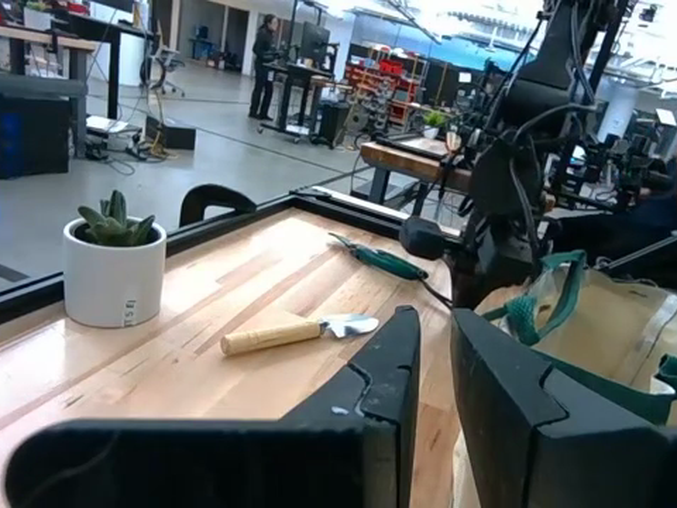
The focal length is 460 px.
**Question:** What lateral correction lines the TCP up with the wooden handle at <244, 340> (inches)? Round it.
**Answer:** left 6in

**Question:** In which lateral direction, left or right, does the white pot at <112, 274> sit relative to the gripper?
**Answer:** left

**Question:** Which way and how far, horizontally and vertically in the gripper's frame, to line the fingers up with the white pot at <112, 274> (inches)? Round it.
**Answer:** left 10in, then down 3in

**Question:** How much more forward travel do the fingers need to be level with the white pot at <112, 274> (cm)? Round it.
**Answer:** ~25cm

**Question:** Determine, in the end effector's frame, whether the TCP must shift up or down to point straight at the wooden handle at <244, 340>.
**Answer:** down

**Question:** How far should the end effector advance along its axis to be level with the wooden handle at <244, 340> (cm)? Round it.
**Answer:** ~25cm

